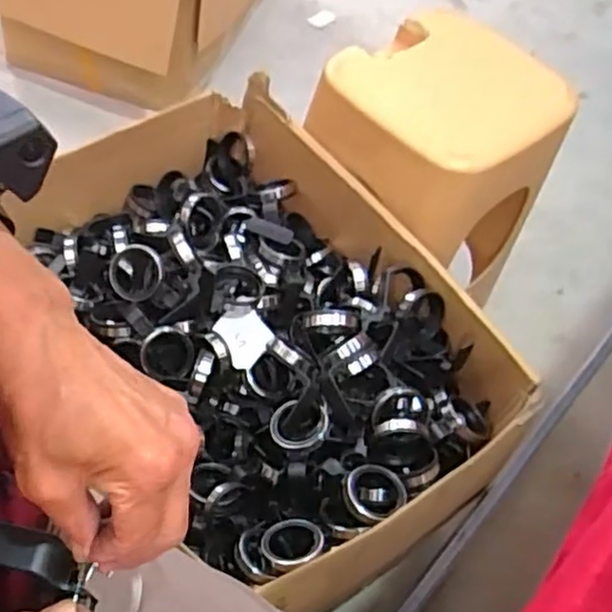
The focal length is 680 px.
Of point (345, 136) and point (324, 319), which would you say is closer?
point (324, 319)

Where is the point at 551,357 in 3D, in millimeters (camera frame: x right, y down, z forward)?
(442, 110, 1375)

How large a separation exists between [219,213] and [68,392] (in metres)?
0.807

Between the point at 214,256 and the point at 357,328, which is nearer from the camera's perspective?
the point at 357,328

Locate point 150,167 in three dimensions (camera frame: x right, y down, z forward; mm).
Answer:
(-252, -211, 1117)

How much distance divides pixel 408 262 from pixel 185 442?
0.744m

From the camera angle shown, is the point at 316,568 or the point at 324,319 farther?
the point at 324,319

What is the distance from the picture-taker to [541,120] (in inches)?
40.27

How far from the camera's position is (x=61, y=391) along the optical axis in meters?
0.271

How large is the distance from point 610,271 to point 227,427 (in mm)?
974

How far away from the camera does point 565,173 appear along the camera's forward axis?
174.5 centimetres

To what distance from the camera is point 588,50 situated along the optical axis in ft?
6.607

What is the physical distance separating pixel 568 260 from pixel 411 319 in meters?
0.713

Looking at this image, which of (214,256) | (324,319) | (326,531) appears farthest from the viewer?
(214,256)

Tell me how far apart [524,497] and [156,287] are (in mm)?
711

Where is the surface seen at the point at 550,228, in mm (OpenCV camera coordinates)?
(502, -143, 1639)

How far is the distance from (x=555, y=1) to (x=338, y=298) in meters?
1.590

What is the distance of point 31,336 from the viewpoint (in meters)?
0.277

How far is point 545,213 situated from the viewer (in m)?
1.671

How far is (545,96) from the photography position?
1.056 metres

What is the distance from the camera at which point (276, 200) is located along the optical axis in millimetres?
1079

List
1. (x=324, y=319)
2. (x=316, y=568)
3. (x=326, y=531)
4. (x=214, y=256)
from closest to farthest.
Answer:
1. (x=316, y=568)
2. (x=326, y=531)
3. (x=324, y=319)
4. (x=214, y=256)

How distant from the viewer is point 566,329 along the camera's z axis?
1.431m
